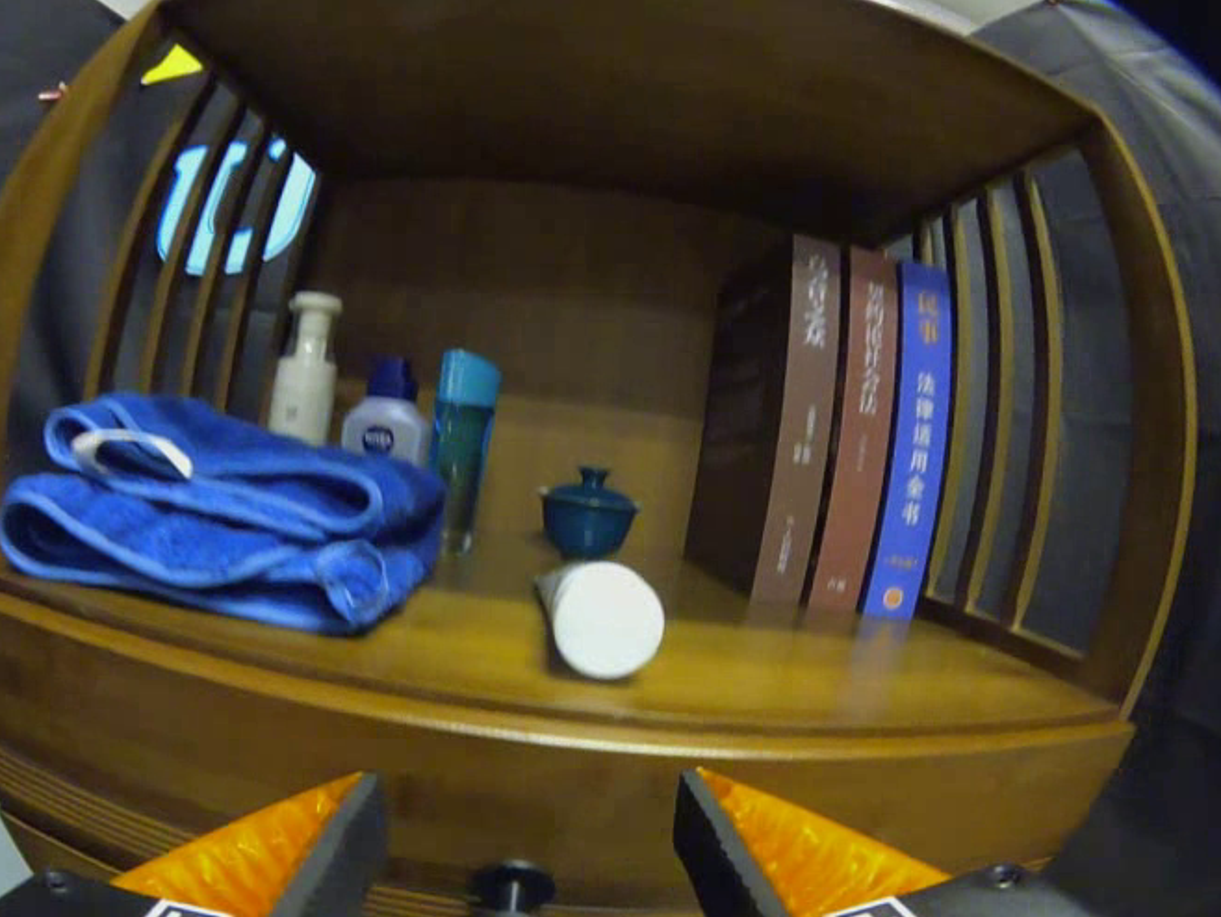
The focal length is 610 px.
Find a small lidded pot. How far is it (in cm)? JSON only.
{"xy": [589, 511], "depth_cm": 39.3}
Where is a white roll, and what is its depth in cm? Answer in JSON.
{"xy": [605, 620], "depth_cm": 18.8}
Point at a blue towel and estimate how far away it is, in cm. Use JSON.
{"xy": [210, 507], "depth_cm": 20.1}
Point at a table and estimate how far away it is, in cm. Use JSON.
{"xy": [822, 676], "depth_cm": 21.5}
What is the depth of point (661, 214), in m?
0.47
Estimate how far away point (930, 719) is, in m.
0.17
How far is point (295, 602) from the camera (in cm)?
20.3
